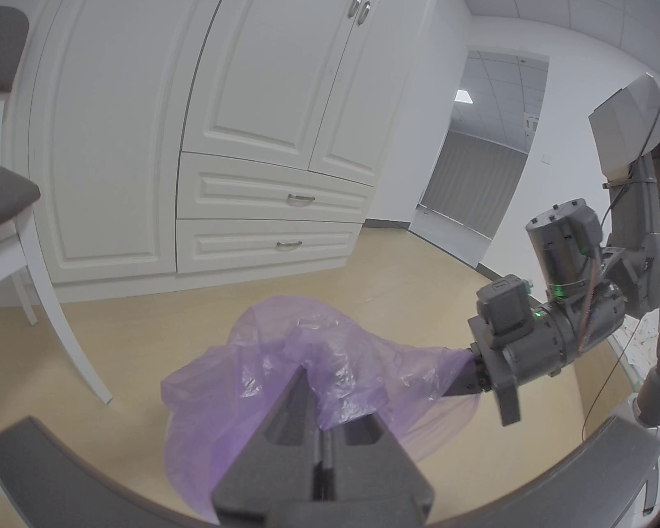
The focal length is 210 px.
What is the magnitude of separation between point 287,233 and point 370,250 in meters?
0.862

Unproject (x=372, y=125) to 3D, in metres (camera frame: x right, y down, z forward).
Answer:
(0.171, -0.544, 0.738)

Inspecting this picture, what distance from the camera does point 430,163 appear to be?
7.225 ft

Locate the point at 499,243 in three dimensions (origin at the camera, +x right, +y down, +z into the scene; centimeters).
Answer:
(169.6, -18.3, 178.0)

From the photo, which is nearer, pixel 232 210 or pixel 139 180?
pixel 139 180

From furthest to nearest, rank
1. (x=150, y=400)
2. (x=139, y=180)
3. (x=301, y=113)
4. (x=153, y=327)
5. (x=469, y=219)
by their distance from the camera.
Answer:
(x=469, y=219) > (x=301, y=113) > (x=153, y=327) > (x=139, y=180) > (x=150, y=400)

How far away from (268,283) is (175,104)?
669 mm

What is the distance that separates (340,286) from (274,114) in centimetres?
72.8

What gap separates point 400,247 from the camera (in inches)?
71.62

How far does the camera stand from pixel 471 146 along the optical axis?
5324mm

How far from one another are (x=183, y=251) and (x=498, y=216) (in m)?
6.906

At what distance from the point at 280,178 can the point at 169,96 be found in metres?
0.394

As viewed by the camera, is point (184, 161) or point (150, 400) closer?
point (150, 400)

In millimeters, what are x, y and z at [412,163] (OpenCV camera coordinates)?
(863, -1037, 1995)

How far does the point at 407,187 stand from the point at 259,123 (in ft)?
6.645

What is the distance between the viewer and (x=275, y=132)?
541mm

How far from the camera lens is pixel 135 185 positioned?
37.9 cm

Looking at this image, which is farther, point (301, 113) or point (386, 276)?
point (386, 276)

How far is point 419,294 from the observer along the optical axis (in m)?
1.139

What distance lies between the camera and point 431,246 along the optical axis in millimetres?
2229

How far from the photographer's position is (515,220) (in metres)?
1.648

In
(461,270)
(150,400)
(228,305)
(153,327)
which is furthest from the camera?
(461,270)

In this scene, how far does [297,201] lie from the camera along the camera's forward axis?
2.382 ft
